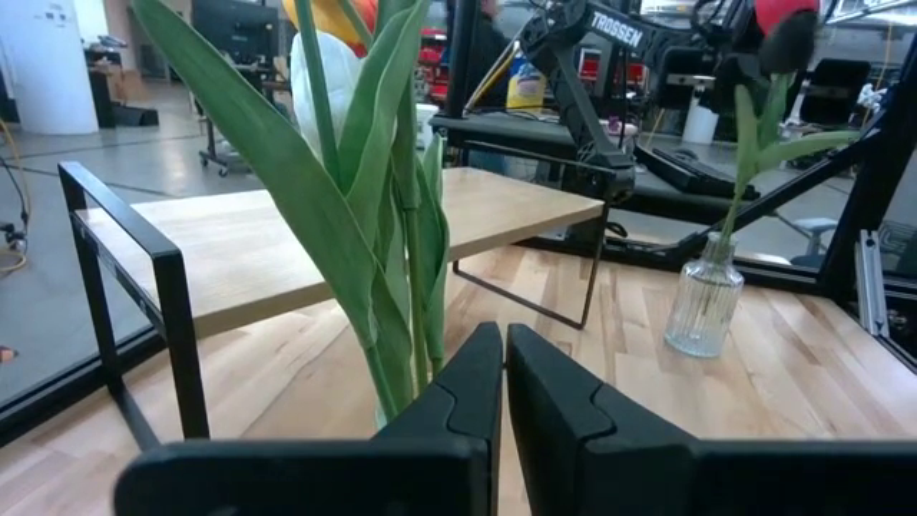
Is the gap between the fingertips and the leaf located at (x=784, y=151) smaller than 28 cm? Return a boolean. False
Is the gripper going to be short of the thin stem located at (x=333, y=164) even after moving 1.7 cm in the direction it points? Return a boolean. True
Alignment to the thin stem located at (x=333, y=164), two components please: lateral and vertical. Left: 4.6 cm, up: 3.7 cm
